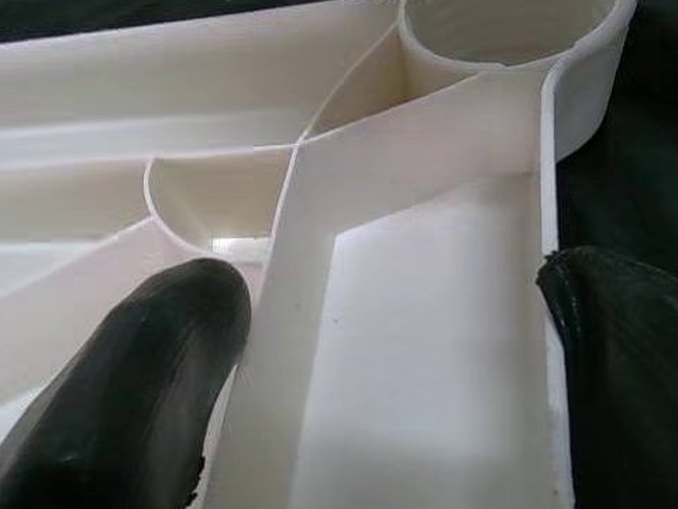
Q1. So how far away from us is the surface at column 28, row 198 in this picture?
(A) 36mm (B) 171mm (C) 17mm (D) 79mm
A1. B

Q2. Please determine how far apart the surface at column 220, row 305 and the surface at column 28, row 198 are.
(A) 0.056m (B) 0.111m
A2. B

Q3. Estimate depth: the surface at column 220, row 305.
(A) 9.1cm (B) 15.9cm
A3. A

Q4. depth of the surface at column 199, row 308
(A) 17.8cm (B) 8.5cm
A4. B

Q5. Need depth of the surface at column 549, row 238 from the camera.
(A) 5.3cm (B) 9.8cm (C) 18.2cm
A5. B

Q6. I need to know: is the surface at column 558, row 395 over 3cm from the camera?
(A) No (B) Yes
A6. B

